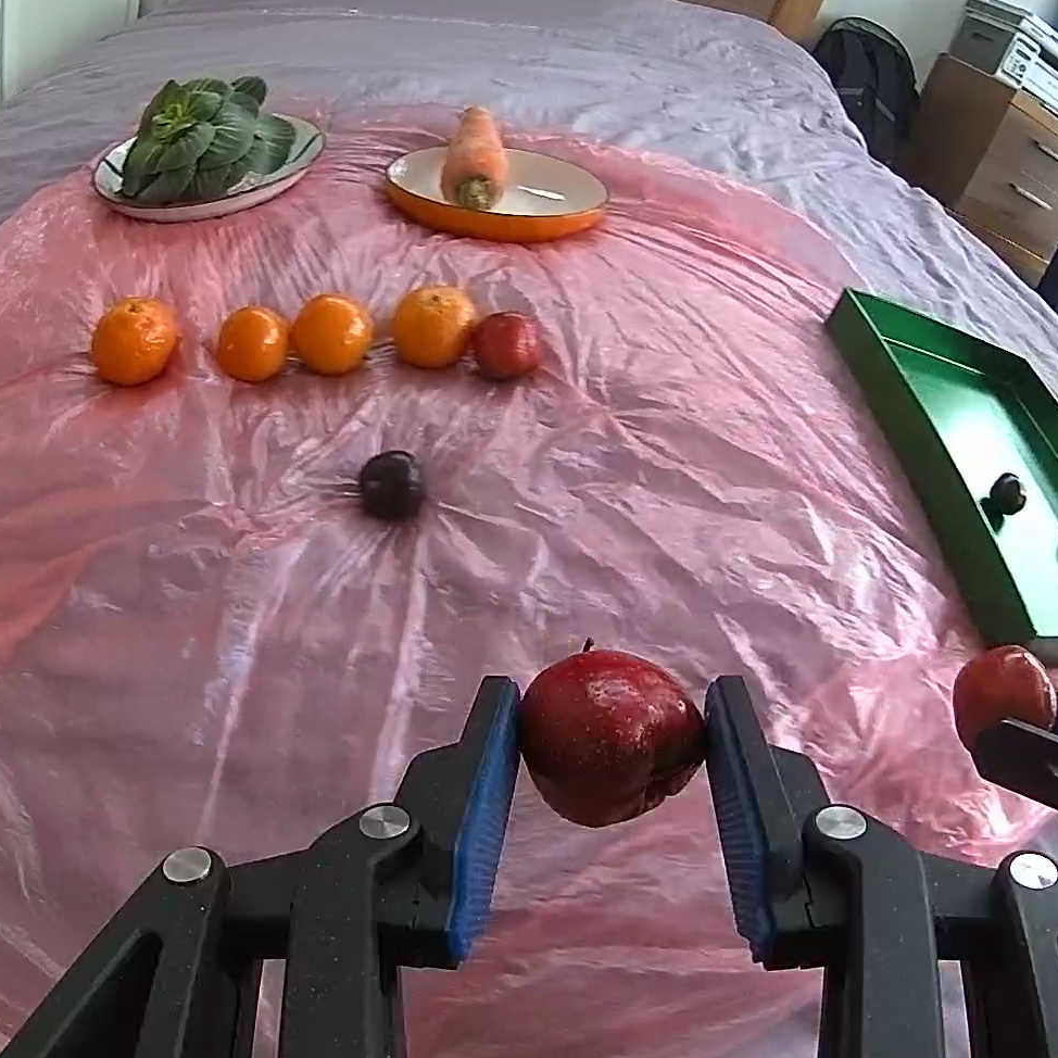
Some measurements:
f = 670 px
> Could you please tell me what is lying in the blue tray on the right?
The tray is actually green, and a small, dark, round object is lying in it.
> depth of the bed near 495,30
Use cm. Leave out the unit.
87.4
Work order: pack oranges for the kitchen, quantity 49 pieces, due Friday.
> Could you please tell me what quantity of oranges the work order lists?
49 pieces
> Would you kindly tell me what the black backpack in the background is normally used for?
A backpack is normally used for carrying belongings on one's back.
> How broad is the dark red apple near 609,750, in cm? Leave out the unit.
3.2
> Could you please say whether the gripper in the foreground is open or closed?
It is partly open, with its jaws held apart by the red fruit it is gripping.
